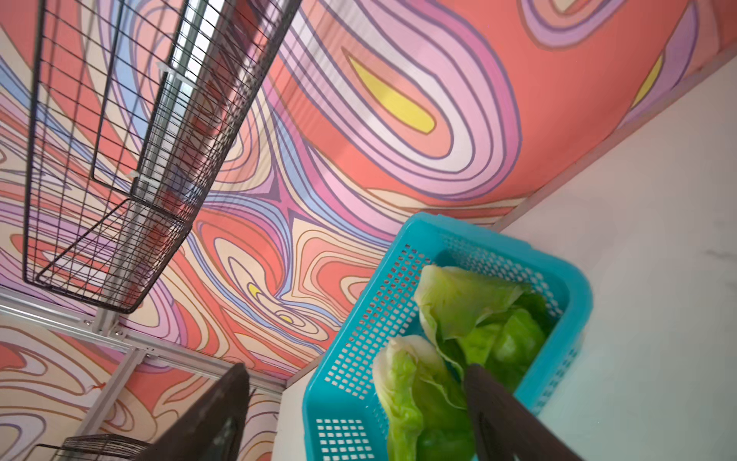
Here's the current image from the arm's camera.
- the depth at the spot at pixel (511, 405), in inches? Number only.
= 2.9
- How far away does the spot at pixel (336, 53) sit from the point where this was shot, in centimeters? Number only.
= 30.9
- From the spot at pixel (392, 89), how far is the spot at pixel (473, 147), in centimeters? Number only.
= 14.1
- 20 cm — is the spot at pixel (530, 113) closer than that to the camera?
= no
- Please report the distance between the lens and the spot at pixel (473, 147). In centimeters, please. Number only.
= 37.2
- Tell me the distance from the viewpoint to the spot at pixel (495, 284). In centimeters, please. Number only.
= 25.9
